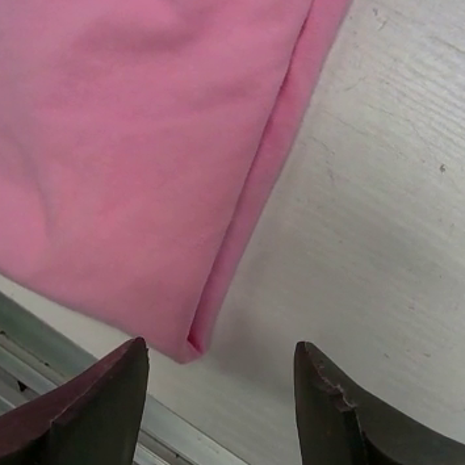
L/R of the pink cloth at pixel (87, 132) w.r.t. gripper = left
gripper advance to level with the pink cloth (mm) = 75
